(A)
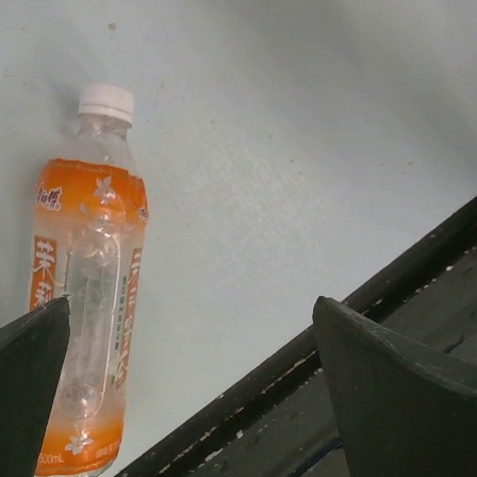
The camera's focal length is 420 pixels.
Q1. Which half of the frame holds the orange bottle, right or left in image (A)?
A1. left

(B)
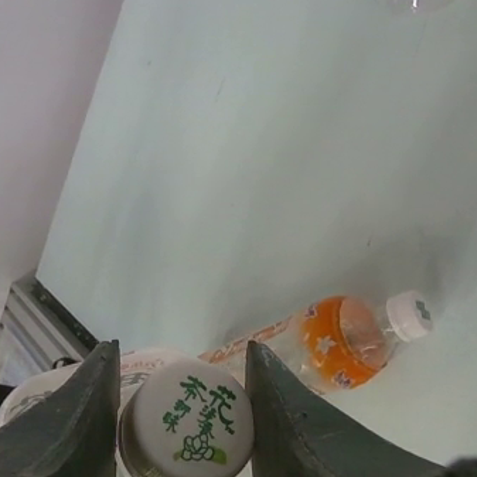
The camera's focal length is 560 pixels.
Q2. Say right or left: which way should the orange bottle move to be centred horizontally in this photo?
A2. left

